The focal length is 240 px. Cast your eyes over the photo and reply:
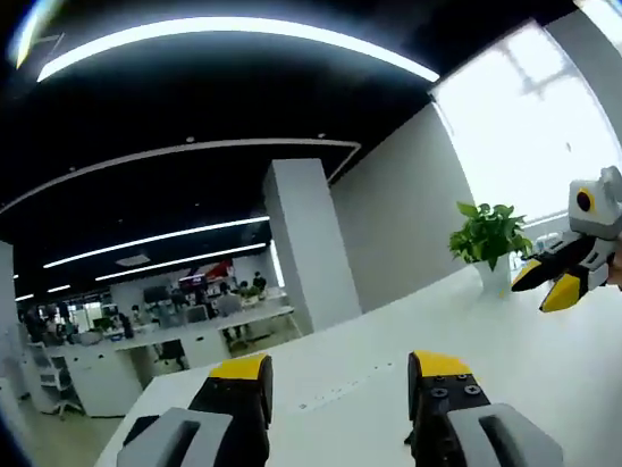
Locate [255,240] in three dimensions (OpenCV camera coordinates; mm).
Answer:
(-1051, 124, 4508)

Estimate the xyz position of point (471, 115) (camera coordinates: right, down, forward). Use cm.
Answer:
(146.9, -114.4, 168.8)

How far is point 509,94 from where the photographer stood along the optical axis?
125.6 centimetres

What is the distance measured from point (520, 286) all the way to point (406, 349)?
17.21 inches

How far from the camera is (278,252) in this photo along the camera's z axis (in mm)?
3164

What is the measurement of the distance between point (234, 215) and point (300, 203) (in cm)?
181.1

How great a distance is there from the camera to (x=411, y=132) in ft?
7.84

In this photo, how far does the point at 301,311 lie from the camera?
277.1 cm

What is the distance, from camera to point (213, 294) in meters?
3.94

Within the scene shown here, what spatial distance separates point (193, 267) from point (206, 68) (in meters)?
3.73

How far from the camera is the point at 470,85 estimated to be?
1.58m

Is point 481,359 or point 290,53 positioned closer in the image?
point 481,359

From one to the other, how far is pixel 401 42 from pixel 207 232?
4.17 metres

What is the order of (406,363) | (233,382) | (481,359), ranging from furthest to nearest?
(406,363)
(481,359)
(233,382)

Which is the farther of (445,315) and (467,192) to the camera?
(467,192)

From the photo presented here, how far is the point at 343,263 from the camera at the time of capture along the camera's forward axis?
2.90 m

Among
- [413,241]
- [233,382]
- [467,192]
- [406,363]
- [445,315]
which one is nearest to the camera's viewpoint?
[233,382]

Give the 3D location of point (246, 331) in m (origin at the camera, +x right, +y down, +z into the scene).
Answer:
(-1.245, 1.822, 4.183)

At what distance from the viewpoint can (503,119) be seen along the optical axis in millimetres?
1400

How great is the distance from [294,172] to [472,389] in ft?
9.93

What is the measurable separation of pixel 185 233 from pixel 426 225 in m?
3.82

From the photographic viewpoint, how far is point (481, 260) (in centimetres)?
73.3

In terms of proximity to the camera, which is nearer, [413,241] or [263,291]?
[413,241]
